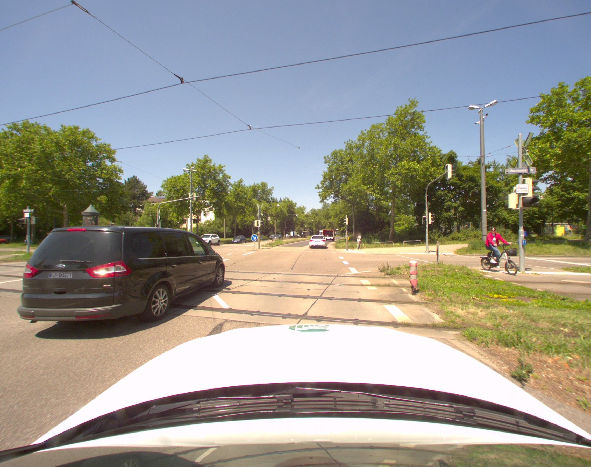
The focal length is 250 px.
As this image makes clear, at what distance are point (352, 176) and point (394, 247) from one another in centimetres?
1297

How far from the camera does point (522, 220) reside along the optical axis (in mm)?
25574

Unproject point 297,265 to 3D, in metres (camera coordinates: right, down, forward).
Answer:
(0.13, 1.52, 12.21)

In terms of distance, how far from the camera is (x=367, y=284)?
24.2 feet

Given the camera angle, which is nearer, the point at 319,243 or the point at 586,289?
the point at 586,289

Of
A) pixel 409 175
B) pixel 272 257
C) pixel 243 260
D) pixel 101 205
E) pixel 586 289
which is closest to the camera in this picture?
pixel 586 289

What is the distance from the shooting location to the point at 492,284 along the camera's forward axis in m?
7.04

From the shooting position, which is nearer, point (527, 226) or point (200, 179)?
point (527, 226)

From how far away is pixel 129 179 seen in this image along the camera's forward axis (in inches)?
2629

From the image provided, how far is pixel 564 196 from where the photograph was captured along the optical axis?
26.1 m

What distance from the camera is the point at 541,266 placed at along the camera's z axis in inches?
438

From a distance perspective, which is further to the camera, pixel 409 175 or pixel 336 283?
pixel 409 175

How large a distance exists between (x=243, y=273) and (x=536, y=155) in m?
23.9

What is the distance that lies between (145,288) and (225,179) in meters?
43.0

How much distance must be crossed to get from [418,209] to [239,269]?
2673 centimetres

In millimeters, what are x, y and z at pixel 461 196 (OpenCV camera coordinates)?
(23256, -5158, 34048)

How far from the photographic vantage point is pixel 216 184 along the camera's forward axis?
138 ft

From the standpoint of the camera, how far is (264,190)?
72429 millimetres

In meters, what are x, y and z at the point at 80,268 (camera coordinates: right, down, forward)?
(-2.80, 0.45, 3.42)

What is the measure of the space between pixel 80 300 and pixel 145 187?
76.6 meters

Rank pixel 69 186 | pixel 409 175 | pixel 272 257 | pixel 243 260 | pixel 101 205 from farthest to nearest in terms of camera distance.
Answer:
pixel 101 205 > pixel 69 186 > pixel 409 175 > pixel 272 257 > pixel 243 260

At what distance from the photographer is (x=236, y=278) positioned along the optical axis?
29.0 feet

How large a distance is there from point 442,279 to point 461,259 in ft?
27.1
